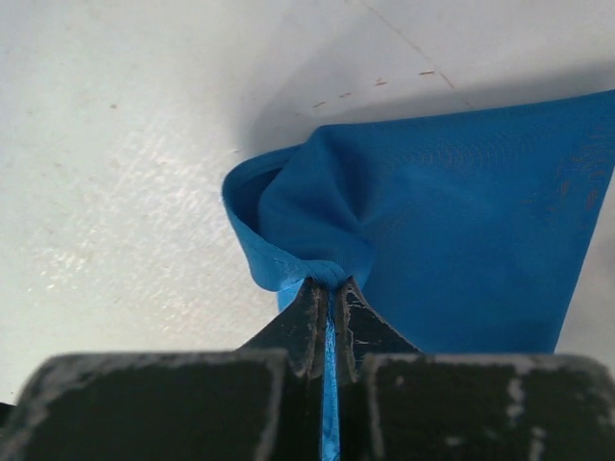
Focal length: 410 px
Prompt: Next: the surface at <62, 142> or the surface at <117, 322>, which is closer to the camera? Reply in plain English.
Response: The surface at <62, 142> is nearer.

Prompt: Which has more distance from the camera: the surface at <159, 88> or the surface at <473, 206>? Reply in plain English.
Response: The surface at <473, 206>, by depth.

Prompt: If you measured from the camera, how much farther would the surface at <468, 318> be than the surface at <436, 192>? Reply in plain English.
Response: About 5.1 cm.

Prompt: Not the pixel distance, the real one: how far is the surface at <62, 142> from the surface at <468, 318>? Reply in plain English.
Response: Around 22.8 cm, point to point.

Prompt: From the surface at <436, 192>, how far is the surface at <376, 265>? Reply in plain English.
Response: They're about 5.0 cm apart.

